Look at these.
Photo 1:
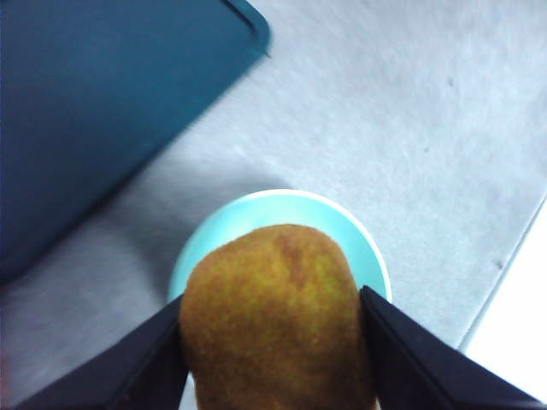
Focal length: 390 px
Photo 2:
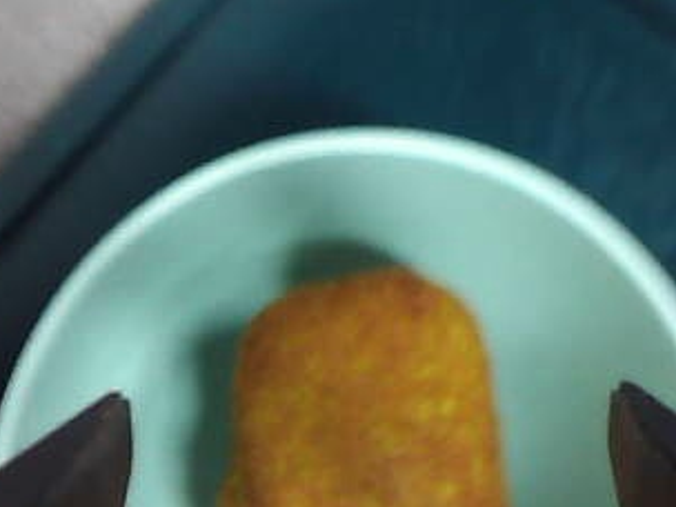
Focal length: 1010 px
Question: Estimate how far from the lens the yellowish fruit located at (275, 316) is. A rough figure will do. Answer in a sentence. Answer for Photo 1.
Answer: Along the camera's viewing axis, the yellowish fruit located at (275, 316) is 4 in out.

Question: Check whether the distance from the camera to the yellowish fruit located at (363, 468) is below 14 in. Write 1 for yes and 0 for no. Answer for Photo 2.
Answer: 1

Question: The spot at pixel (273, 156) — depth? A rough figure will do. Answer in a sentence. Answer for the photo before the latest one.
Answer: The spot at pixel (273, 156) is at a depth of 11 in.

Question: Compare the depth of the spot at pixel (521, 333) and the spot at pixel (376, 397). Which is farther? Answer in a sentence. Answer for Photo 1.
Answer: Checking the spot at pixel (521, 333) against the spot at pixel (376, 397), the farther from the camera turns out to be the spot at pixel (521, 333).

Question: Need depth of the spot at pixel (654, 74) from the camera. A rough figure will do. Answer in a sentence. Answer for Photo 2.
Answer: The spot at pixel (654, 74) appears at a camera distance of 10 in.

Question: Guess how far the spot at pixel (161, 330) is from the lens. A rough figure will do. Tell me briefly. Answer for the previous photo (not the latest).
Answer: The depth of the spot at pixel (161, 330) is 4 in.

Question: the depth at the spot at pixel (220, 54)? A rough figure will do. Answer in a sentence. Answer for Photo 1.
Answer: The distance from the camera to the spot at pixel (220, 54) is 12 in.

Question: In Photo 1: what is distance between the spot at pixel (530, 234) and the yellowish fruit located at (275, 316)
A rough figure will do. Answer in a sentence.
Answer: A straight line from the spot at pixel (530, 234) to the yellowish fruit located at (275, 316) would be 12 in long.

